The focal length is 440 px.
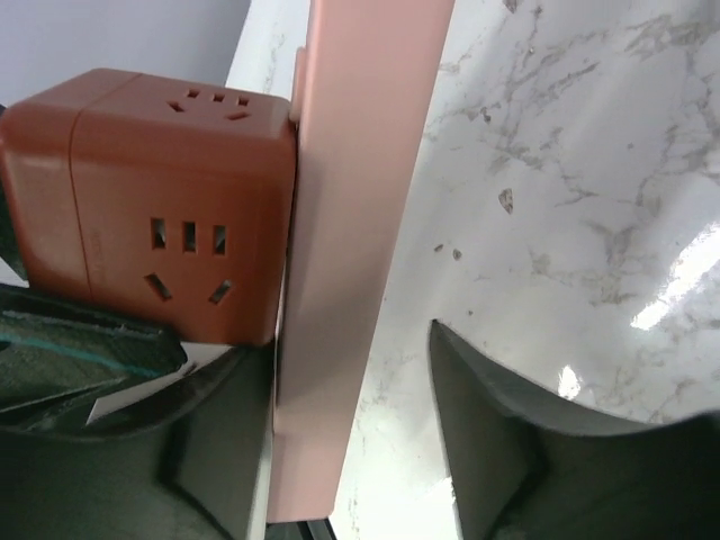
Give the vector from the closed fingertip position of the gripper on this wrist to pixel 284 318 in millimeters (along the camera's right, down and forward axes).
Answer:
(-17, -8, -34)

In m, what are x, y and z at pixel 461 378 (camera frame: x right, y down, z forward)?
(0.024, 0.024, 0.100)

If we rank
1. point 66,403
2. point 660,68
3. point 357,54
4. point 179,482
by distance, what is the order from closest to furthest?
point 179,482, point 357,54, point 66,403, point 660,68

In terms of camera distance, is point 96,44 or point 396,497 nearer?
point 396,497

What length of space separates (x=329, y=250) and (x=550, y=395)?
2.25 inches

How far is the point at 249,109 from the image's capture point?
10.8 centimetres

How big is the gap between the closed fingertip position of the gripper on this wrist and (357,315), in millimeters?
34

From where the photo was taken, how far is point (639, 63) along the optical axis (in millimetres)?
145

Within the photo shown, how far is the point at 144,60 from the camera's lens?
45.0 cm

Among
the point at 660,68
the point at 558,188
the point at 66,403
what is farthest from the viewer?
the point at 558,188

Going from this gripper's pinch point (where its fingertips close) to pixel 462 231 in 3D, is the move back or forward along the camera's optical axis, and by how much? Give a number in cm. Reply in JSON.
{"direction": "forward", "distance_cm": 5.1}

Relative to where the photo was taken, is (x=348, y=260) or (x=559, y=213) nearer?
(x=348, y=260)

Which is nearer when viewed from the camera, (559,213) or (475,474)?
(475,474)

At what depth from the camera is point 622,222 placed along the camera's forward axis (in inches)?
5.81

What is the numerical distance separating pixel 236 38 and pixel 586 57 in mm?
419

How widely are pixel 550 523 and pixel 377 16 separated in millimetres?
90

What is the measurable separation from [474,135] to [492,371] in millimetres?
132

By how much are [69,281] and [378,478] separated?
194mm

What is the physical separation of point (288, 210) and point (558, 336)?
0.386 feet

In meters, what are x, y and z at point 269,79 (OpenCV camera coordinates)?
(-0.074, -0.160, 0.365)

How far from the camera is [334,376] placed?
126mm

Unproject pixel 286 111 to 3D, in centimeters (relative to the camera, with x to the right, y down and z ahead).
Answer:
(-1.8, -4.0, 11.0)

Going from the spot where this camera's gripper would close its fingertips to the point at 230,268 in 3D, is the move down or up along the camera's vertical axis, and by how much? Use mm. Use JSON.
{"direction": "up", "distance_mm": 21}

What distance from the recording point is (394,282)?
0.23 m

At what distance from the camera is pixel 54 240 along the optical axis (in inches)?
3.59

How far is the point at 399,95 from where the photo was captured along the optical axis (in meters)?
0.09

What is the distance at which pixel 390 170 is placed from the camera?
0.324 ft
